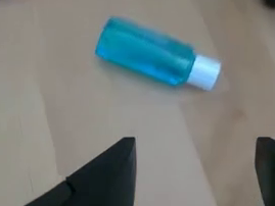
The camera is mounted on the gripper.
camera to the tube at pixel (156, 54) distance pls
23.9 cm

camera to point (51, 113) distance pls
23.2 cm

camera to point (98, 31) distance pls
26.2 cm

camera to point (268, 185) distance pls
9.3 cm

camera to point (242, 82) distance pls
26.1 cm

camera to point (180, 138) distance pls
23.6 cm

